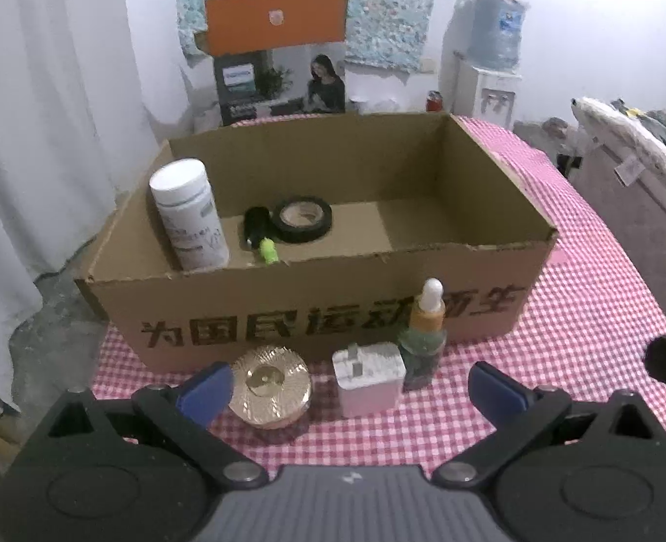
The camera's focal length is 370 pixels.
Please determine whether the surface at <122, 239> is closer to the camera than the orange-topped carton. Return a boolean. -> True
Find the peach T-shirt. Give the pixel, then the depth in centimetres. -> The camera can't see the peach T-shirt from here.
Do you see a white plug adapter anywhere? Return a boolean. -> True
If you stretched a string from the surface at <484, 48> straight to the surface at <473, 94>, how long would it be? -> 25.0 cm
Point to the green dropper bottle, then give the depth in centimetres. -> <424, 342>, 22.1 cm
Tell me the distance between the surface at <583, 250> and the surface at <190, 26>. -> 189.2 cm
